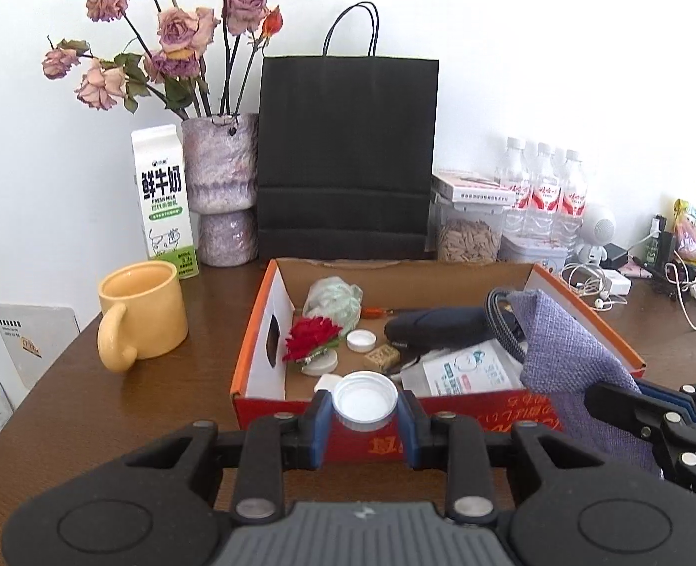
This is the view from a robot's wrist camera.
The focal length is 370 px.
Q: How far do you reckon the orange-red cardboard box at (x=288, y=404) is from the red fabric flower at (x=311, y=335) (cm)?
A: Just about 11.8 centimeters.
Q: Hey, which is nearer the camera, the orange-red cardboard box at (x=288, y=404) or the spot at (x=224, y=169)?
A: Looks like the orange-red cardboard box at (x=288, y=404).
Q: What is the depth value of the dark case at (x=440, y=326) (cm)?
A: It's roughly 29.9 centimeters from the lens.
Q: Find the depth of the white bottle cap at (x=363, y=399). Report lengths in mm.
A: 142 millimeters.
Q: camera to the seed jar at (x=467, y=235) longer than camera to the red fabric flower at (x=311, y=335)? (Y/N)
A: Y
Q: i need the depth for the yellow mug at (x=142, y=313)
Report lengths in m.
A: Close to 0.332 meters.
